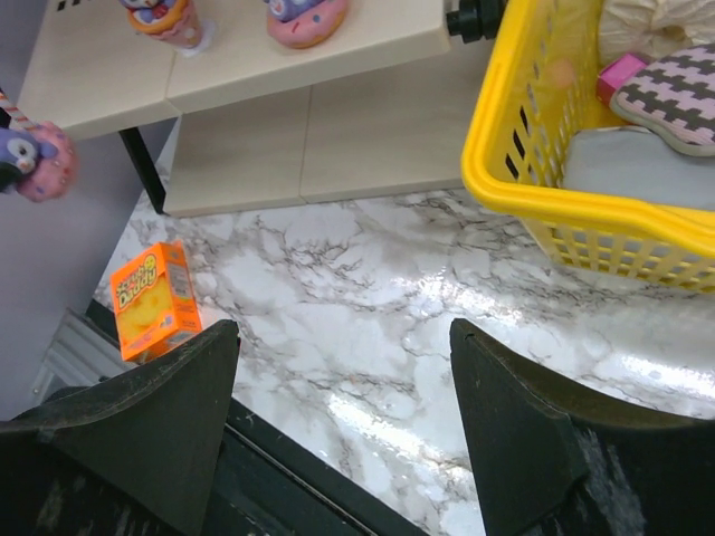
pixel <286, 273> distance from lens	54.9 centimeters.
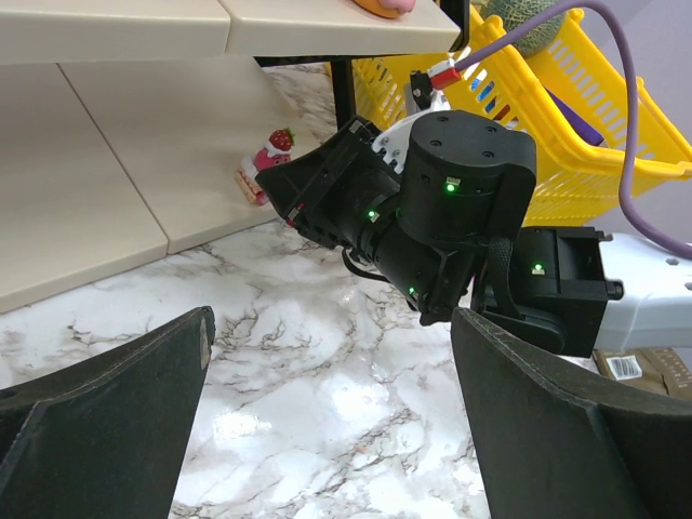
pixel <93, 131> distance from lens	38.1 centimeters.
